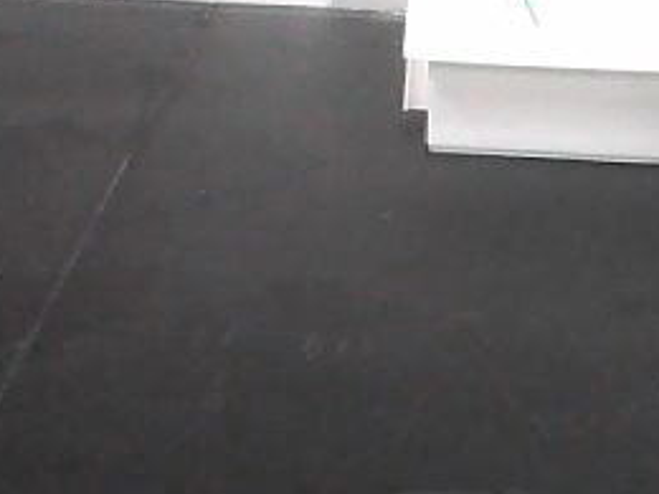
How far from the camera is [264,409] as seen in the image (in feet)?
1.307

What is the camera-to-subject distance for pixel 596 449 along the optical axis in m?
0.383

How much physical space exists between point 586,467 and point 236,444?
0.106m

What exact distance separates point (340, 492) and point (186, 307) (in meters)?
0.115

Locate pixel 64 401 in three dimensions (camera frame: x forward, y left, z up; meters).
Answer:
(0.400, 0.084, -0.049)

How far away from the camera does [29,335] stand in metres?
0.435

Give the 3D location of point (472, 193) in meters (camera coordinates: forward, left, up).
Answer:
(0.536, -0.062, 0.023)

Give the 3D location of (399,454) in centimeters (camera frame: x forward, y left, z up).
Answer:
(37.8, -2.1, -6.3)

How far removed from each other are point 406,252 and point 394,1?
0.307 metres

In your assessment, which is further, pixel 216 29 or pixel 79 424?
pixel 216 29

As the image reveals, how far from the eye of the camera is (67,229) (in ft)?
1.649

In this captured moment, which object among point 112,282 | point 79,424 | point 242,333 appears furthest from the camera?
point 112,282

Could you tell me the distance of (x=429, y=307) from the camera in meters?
0.454

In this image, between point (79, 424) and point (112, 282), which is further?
point (112, 282)

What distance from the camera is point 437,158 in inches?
22.34

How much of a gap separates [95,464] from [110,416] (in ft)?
0.078

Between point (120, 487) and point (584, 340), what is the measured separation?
0.171 meters

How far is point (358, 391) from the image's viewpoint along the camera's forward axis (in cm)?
40.8

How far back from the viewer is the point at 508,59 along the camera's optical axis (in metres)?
0.529

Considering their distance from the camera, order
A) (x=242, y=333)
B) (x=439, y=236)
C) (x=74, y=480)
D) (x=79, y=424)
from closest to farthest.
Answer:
(x=74, y=480) → (x=79, y=424) → (x=242, y=333) → (x=439, y=236)

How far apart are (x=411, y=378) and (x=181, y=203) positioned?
155mm

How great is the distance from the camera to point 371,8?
0.761 metres
